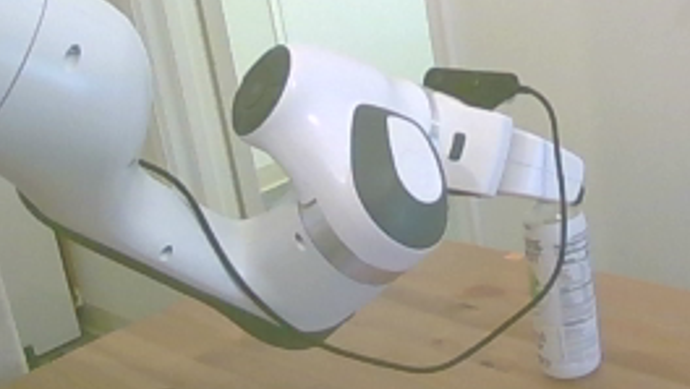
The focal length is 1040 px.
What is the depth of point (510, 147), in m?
0.771
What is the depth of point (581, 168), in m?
0.813
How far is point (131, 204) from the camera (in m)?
0.713
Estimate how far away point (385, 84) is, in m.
0.750
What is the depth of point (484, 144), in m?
0.769
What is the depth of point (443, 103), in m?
0.794
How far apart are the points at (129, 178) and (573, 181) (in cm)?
32.6
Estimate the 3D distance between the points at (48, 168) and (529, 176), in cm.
34.5
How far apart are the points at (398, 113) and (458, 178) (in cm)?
6.8
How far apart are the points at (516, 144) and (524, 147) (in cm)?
0.6
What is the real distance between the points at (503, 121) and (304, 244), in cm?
17.4
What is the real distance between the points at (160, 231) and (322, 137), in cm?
14.5
